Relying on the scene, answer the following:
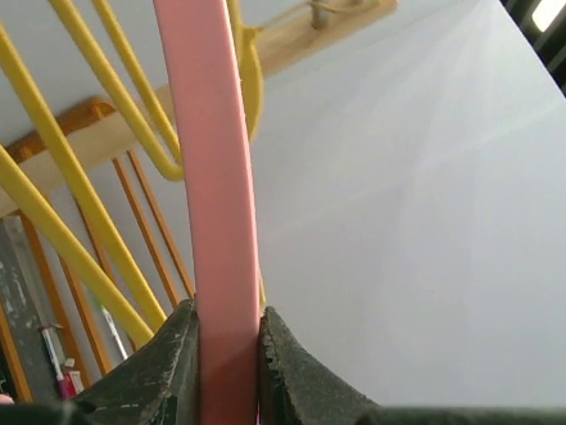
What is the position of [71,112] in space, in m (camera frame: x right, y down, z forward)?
(-0.328, -0.155, 0.762)

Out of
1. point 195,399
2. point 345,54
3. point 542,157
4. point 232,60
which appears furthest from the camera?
point 345,54

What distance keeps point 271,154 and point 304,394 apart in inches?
32.80

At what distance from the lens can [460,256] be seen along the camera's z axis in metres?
0.817

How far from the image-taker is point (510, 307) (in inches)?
31.18

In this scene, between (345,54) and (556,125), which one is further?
(345,54)

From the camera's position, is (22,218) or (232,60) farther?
(22,218)

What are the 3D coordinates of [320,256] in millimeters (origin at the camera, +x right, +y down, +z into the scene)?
(61, 74, 854)

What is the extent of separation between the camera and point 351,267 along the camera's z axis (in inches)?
33.12

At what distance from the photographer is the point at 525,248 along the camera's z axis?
2.636 feet

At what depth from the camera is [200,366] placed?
11.2cm

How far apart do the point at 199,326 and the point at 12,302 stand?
0.801m

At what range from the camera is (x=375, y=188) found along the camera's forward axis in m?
0.857

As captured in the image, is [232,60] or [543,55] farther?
[543,55]

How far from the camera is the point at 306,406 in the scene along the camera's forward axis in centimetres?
7.1

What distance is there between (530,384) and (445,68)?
51.6 cm

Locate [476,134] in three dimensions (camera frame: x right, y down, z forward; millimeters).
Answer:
(309, -124, 846)

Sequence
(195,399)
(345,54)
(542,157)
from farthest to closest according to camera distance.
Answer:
(345,54), (542,157), (195,399)

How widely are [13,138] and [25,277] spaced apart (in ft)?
0.838

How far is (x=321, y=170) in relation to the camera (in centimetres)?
87.9

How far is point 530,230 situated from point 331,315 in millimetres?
332

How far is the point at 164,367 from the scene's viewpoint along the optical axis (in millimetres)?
89

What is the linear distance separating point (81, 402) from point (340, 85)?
876 millimetres
